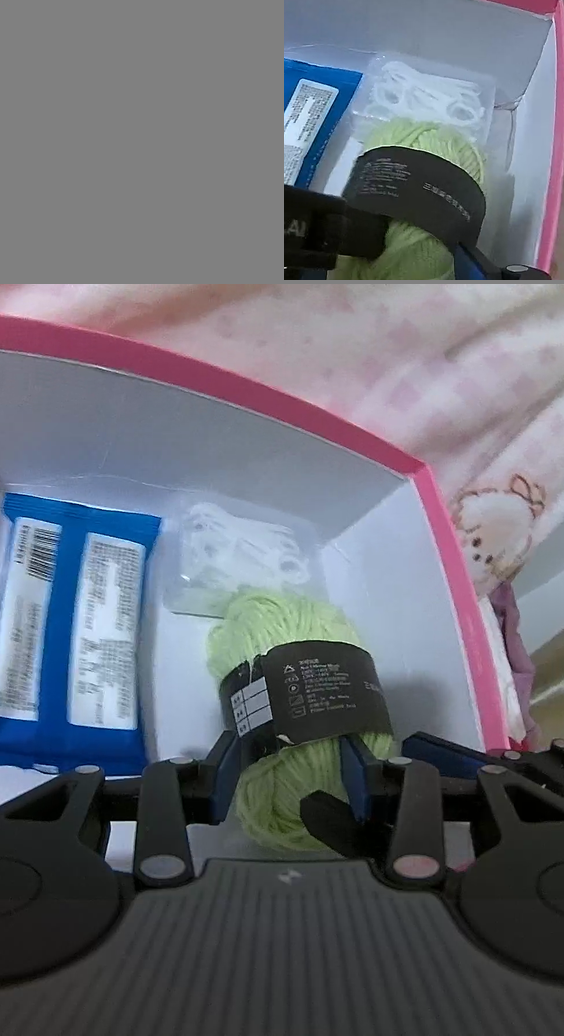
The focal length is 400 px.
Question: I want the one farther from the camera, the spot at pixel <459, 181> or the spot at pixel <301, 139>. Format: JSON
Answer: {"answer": "spot at pixel <301, 139>"}

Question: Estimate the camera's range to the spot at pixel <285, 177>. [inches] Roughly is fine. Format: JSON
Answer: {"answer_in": 9}

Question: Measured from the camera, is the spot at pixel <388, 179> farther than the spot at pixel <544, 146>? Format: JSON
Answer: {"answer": false}

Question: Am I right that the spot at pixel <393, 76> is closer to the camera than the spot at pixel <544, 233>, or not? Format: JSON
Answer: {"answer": false}

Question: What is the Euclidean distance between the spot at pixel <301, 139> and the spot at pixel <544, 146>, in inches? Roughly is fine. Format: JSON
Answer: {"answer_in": 6}

